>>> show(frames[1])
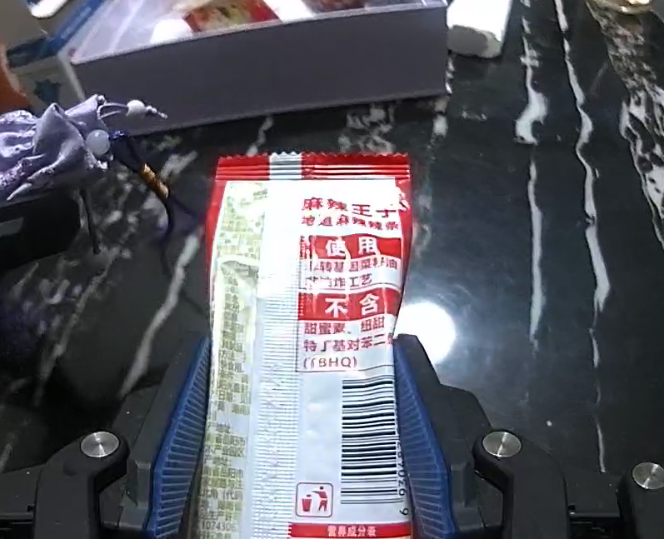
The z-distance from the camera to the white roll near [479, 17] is 31 centimeters.
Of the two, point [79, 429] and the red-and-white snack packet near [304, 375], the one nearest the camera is the red-and-white snack packet near [304, 375].
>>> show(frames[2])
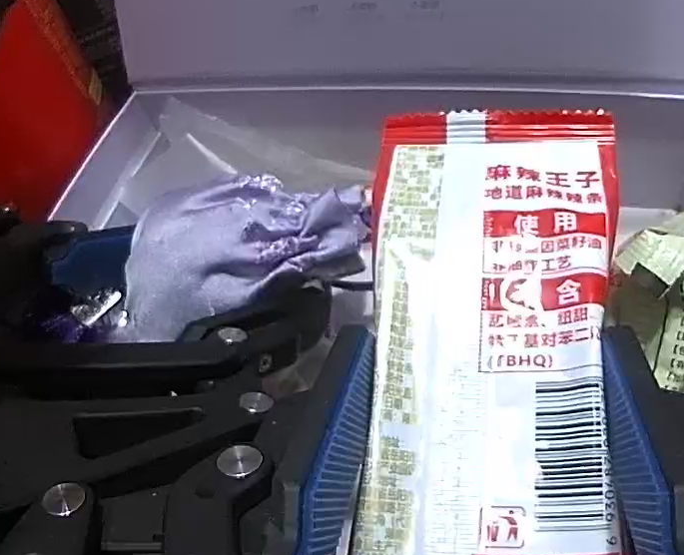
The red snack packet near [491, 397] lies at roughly 11 centimeters from the camera.
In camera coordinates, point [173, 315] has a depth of 17 centimeters.
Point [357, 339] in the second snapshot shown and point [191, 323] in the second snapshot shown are 5 centimeters apart.
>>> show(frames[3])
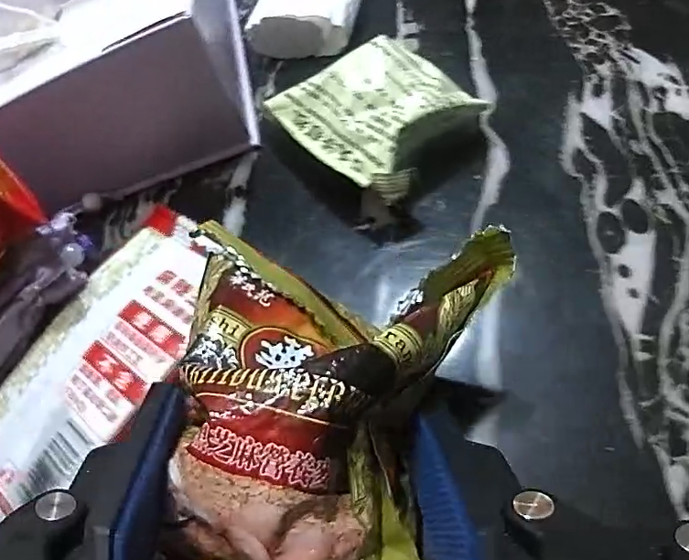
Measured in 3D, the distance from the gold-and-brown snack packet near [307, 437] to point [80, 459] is 8 centimeters.
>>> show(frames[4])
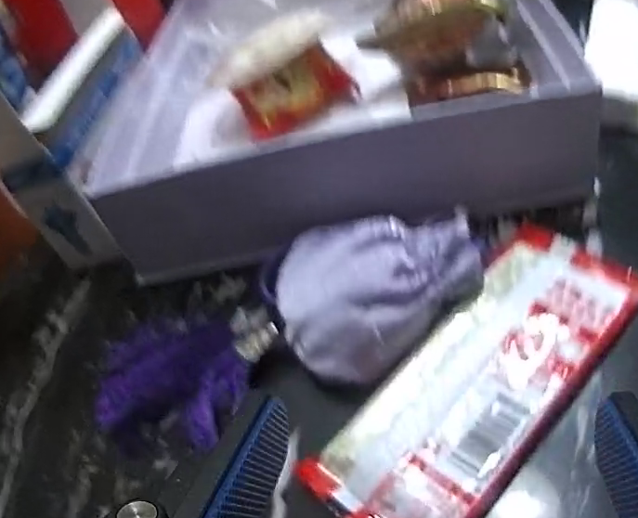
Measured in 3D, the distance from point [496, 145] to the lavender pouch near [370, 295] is 8 centimeters.
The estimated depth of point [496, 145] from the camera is 22 centimeters.
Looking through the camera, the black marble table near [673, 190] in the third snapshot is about 15 centimeters away.
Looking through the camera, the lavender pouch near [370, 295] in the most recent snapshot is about 19 centimeters away.
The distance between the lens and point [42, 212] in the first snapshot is 13 centimeters.
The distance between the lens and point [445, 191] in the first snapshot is 24 centimeters.
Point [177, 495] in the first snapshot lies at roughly 8 centimeters from the camera.
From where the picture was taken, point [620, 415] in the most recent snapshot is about 10 centimeters away.
